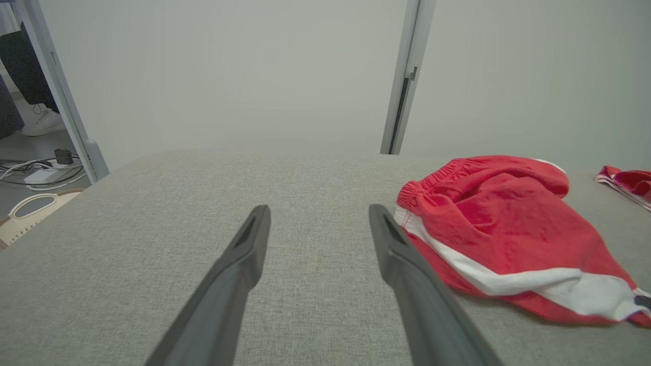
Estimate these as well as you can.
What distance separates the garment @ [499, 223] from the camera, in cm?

Roughly 23.5 centimeters

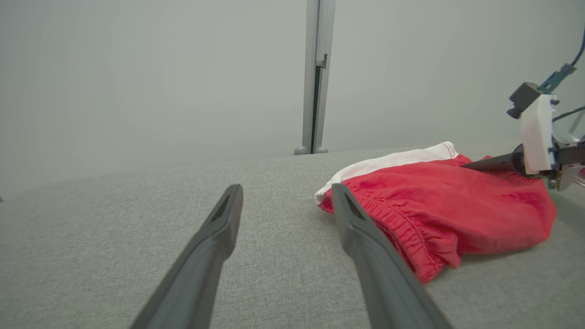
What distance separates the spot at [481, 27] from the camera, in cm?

Roughly 61.1 centimeters

